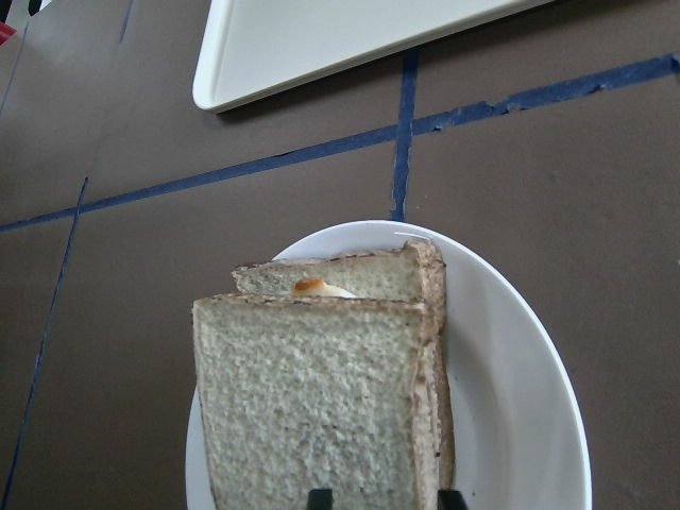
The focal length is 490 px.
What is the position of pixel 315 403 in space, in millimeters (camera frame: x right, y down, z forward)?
(-9, 53, 174)

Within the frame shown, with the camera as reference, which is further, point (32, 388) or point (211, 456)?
point (32, 388)

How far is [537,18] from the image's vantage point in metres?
0.24

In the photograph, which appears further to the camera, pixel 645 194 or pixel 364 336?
pixel 645 194

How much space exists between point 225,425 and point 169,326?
0.19 metres

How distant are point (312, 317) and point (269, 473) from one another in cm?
6.2

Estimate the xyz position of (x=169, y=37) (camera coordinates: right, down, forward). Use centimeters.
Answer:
(-17.3, -21.7, 49.3)

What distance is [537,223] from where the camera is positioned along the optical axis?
215 millimetres

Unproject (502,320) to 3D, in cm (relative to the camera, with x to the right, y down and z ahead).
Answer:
(6.1, 2.5, 18.5)

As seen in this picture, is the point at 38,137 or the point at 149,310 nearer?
the point at 149,310

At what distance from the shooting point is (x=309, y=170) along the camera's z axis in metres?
0.31

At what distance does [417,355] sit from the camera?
15.9 centimetres

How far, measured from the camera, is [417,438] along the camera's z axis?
0.16m

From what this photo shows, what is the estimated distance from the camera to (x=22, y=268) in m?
0.57

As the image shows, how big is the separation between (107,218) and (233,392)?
13.56 inches

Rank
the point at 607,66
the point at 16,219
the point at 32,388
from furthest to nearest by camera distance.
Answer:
the point at 16,219 > the point at 32,388 > the point at 607,66

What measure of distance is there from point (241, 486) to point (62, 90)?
2.139 ft

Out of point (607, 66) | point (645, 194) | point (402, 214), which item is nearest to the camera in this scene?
point (645, 194)

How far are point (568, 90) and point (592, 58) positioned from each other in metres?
0.02

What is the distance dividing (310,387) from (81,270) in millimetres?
388

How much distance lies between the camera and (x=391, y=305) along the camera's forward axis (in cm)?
16.4

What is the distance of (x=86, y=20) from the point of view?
26.49 inches

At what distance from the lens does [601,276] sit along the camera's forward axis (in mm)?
193
